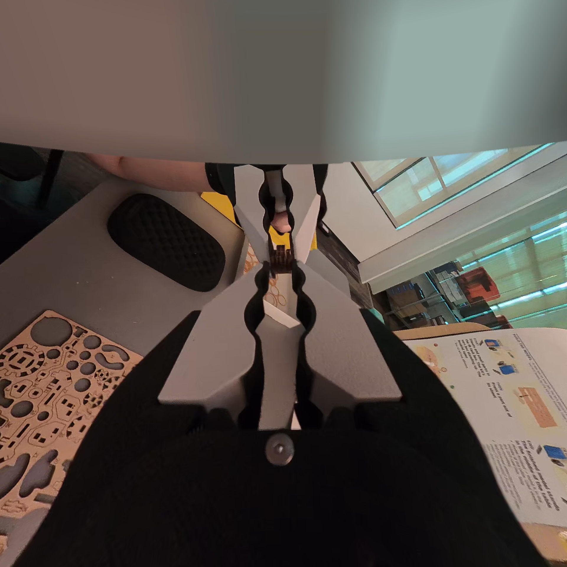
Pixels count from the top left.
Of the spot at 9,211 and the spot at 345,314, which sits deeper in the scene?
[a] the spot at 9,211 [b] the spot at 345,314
a
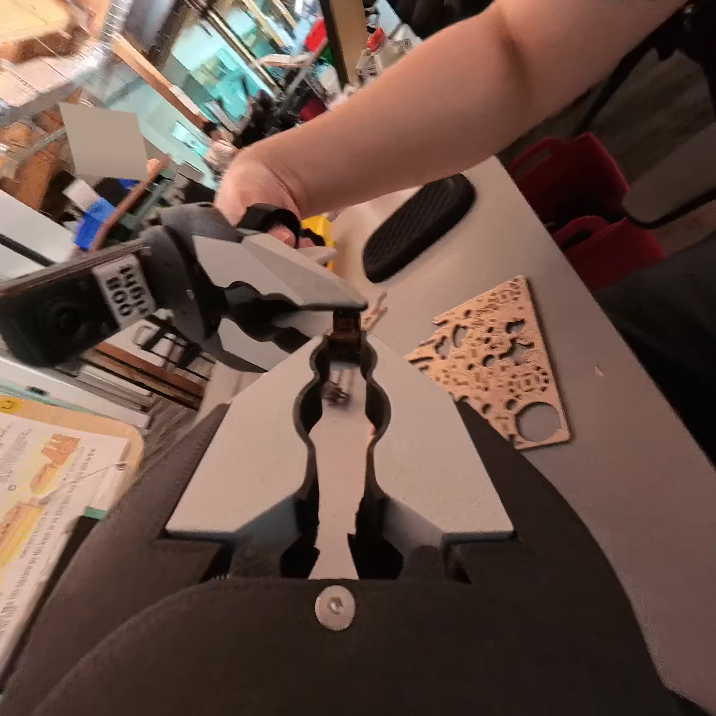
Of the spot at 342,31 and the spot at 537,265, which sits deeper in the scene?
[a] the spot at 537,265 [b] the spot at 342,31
b
